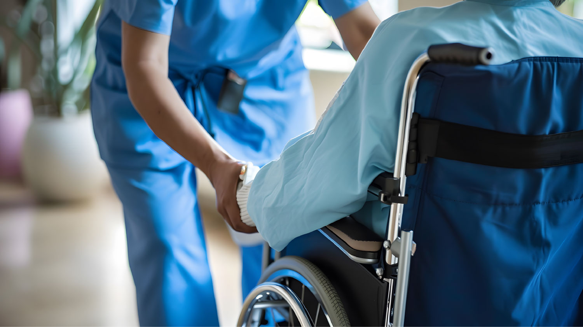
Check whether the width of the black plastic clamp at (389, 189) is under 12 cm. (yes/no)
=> Yes.
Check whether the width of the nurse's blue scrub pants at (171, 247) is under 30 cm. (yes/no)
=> No.
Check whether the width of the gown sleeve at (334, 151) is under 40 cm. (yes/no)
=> Yes.
